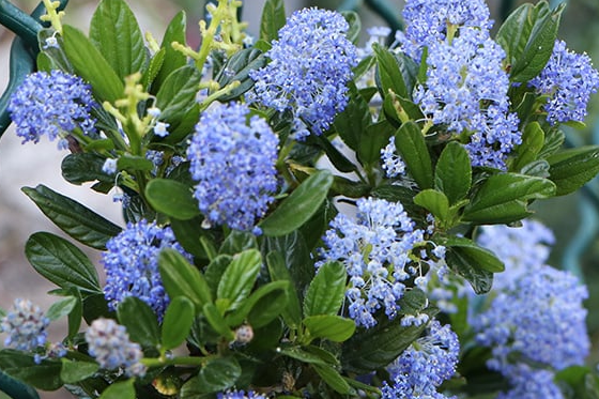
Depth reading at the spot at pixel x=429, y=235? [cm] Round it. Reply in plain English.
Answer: Close to 51 cm.
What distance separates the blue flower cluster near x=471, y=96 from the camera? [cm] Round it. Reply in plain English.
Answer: About 50 cm.
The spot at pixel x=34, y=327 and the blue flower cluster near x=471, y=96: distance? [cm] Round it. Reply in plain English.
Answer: Somewhere around 13 cm.
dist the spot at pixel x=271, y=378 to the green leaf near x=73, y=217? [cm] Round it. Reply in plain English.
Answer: That's roughly 7 cm.
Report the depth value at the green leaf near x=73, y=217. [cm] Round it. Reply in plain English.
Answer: 51 cm.
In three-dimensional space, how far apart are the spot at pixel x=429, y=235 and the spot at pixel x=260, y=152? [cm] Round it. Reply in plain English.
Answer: About 6 cm.
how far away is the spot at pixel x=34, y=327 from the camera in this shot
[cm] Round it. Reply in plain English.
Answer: 47 cm from the camera.
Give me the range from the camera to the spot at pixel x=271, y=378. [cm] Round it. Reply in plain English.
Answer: Around 50 cm.
